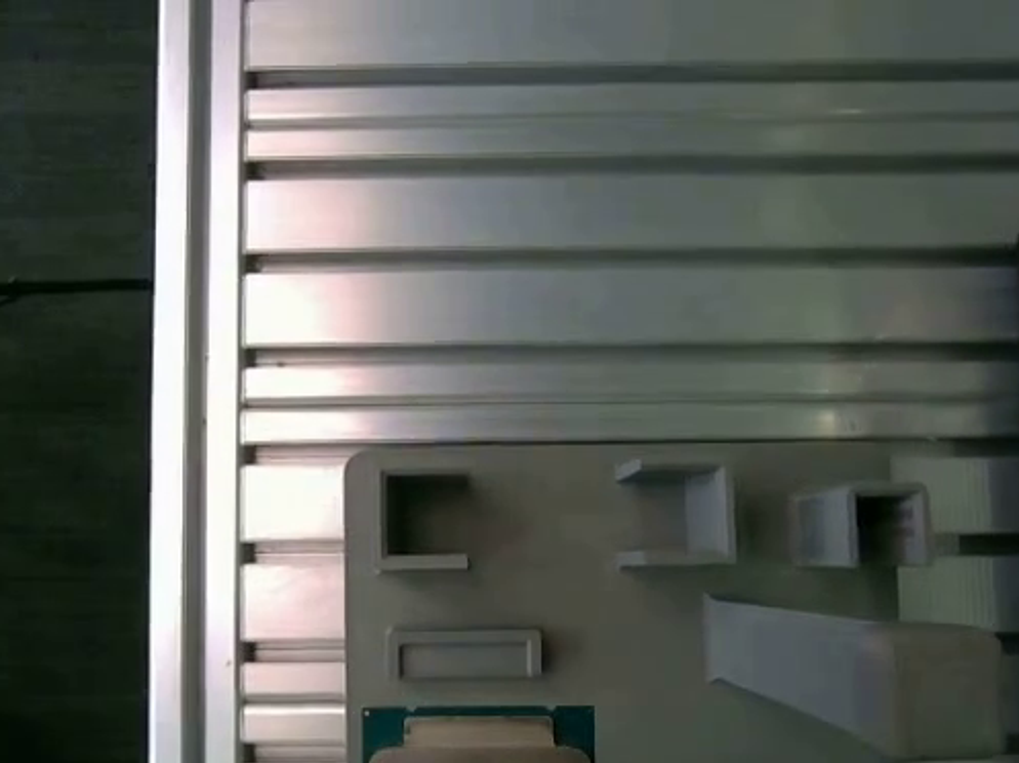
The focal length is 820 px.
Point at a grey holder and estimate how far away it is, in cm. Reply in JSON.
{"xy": [851, 524], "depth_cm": 28.2}
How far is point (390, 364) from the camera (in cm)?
33.4
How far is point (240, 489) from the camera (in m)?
0.33
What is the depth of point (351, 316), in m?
0.34
